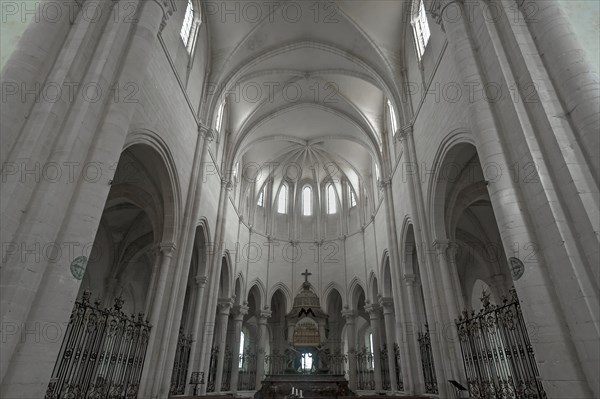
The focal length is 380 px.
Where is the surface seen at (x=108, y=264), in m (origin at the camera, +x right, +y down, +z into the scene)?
(-9.81, 3.33, 19.23)

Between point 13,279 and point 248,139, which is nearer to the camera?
point 13,279

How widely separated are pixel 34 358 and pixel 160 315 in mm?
6043

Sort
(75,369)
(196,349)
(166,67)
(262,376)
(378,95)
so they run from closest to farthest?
(75,369)
(166,67)
(196,349)
(378,95)
(262,376)

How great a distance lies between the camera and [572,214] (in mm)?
5535

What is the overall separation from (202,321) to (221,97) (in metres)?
9.43

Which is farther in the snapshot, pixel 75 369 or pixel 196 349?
pixel 196 349

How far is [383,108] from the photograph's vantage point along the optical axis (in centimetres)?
1983

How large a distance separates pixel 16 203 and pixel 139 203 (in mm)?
8849

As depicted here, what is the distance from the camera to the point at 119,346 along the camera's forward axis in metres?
8.44

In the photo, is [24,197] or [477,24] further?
[477,24]

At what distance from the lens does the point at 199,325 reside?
586 inches

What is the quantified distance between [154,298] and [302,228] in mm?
17169

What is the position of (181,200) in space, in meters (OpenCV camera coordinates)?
(-4.00, 0.03, 12.67)

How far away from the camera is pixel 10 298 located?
16.4ft

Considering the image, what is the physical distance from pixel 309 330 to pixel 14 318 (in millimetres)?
18393

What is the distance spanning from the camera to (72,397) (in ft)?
21.7

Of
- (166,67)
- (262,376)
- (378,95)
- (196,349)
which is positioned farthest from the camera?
(262,376)

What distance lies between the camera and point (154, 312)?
10797mm

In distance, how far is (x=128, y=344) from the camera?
8.91 meters

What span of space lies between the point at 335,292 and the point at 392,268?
10573 millimetres

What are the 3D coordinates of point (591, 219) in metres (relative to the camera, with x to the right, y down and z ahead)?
(4.07, 0.28, 5.25)

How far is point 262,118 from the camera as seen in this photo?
69.7ft
